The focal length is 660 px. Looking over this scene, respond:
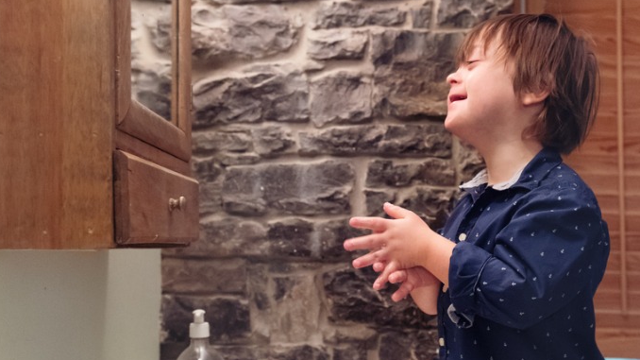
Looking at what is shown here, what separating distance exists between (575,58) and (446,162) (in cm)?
46

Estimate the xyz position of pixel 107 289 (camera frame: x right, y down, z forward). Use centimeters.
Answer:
(-36, 19, 117)

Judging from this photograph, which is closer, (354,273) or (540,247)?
(540,247)

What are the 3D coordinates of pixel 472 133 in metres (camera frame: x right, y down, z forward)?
(0.25, -0.08, 1.08)

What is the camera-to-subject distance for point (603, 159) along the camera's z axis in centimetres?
158

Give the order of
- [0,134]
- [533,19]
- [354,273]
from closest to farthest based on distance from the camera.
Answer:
[0,134]
[533,19]
[354,273]

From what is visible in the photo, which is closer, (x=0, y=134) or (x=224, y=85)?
(x=0, y=134)

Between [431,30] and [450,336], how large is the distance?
75cm

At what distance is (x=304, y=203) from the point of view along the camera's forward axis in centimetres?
150

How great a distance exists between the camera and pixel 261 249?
4.93 feet

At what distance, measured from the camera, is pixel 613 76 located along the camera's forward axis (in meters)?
1.59

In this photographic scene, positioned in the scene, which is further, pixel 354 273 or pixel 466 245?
pixel 354 273

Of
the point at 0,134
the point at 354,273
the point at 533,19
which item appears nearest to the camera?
the point at 0,134

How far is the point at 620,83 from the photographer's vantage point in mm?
1566

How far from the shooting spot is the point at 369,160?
58.7 inches

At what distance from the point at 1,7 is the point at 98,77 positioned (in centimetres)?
15

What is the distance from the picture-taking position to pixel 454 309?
94 centimetres

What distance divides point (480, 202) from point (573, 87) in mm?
245

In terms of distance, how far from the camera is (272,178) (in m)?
1.51

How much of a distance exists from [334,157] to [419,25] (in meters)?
0.36

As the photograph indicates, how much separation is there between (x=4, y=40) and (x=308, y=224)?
819 mm

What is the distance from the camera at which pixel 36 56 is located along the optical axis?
0.77 metres

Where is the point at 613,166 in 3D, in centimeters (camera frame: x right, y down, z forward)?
(73, -4, 157)
